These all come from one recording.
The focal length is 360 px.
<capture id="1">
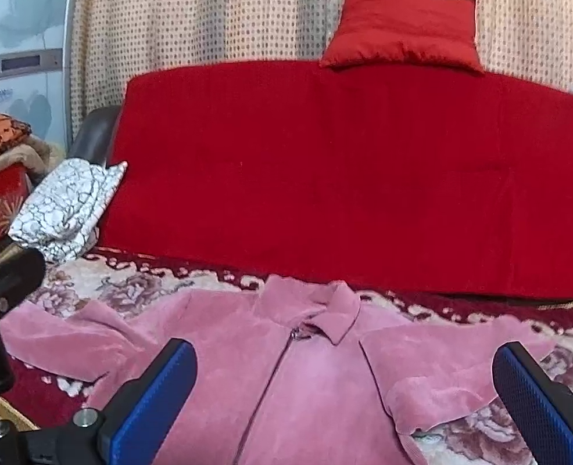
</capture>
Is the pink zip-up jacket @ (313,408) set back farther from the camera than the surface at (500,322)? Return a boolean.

false

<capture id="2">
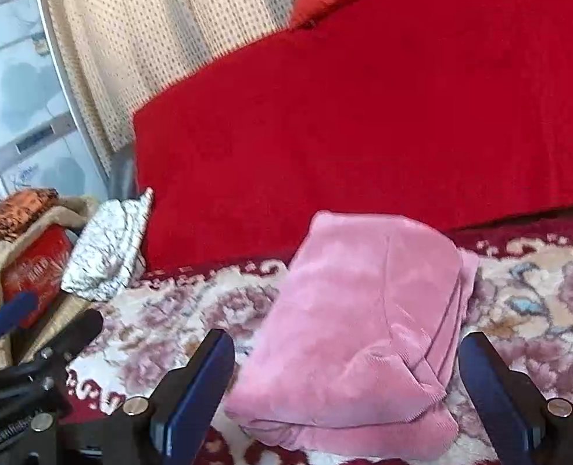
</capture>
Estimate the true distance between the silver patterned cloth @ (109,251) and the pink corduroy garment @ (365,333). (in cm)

about 83.8 cm

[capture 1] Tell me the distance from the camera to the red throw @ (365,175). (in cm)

about 74.6 cm

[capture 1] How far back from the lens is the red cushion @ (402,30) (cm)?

about 79.4 cm

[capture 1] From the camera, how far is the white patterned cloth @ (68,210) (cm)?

about 80.9 cm

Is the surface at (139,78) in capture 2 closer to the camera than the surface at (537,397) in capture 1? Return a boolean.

false

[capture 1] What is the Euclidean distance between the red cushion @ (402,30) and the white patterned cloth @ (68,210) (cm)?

about 98.5 cm

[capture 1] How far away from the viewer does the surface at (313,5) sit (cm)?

about 95.1 cm

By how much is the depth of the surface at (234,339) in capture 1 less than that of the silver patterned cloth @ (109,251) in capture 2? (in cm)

40.6 cm

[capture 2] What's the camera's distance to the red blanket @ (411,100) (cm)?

about 59.7 cm

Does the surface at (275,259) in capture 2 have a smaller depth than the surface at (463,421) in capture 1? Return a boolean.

false

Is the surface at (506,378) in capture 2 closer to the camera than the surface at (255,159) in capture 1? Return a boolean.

true

